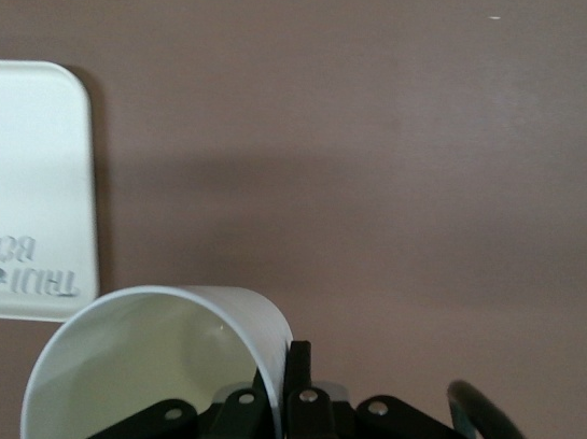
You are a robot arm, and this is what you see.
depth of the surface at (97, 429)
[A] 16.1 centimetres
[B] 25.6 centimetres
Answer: A
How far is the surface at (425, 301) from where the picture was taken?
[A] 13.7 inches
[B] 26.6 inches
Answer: A
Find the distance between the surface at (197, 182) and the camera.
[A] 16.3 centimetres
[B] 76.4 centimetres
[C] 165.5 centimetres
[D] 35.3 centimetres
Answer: D
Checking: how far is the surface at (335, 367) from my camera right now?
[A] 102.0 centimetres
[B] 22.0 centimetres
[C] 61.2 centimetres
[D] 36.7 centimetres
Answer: D
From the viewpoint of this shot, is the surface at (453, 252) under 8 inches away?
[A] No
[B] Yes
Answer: A
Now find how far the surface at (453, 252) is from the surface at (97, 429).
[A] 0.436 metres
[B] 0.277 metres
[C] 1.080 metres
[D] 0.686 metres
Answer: B
